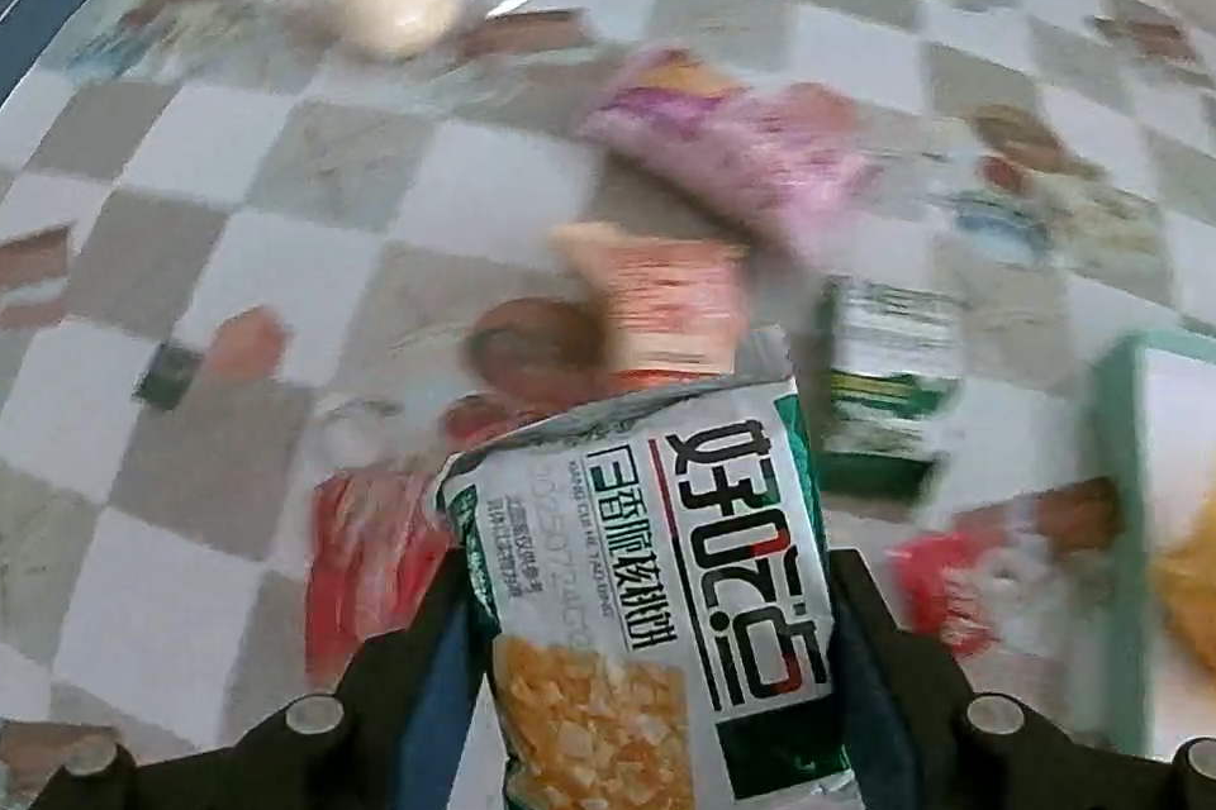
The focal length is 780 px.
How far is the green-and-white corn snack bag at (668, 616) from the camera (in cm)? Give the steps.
Actual size ≈ 4.7 cm
Edges: (489, 649), (829, 588)
Size in the image = √((829 - 489)² + (649 - 588)²) = 345 px
Distance = focal length · actual size / size in the image = 780 · 4.7 / 345 = 10.6 cm
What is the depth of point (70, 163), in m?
0.272
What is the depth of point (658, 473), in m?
0.105
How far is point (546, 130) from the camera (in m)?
0.298
